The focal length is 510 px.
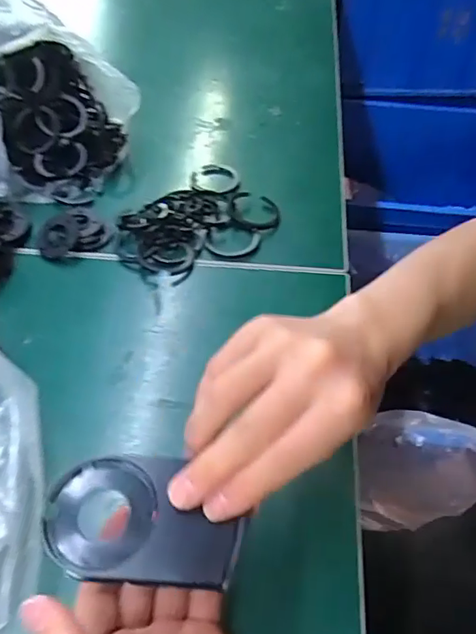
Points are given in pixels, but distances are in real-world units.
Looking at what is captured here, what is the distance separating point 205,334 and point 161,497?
0.593ft

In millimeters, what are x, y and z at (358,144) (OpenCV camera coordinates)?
(276, -394, 1174)

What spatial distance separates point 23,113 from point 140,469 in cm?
43.1

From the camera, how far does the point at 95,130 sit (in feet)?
1.82

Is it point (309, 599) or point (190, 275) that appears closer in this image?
point (309, 599)

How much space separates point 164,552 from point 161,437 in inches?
5.09

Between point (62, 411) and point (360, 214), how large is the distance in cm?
73.1

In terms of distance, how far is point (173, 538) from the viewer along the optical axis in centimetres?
22.4

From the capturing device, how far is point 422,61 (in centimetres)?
118.9

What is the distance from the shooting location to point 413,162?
1216 mm

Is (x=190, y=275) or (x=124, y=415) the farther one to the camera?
(x=190, y=275)

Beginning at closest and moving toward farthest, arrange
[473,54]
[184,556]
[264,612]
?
[184,556]
[264,612]
[473,54]

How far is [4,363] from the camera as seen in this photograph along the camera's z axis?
353mm

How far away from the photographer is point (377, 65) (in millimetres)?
1193

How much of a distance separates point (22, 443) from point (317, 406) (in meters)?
0.20

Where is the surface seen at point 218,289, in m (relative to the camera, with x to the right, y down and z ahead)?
(-0.017, -0.022, 0.439)

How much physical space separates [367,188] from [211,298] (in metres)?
0.95

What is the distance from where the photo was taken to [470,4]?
1.08m

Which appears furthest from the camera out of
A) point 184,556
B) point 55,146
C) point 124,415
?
point 55,146

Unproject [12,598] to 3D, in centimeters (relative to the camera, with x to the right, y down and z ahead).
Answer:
(-12.2, 15.3, 27.1)

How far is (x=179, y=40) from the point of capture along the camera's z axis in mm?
811

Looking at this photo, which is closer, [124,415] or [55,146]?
[124,415]

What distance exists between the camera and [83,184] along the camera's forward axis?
0.52 metres
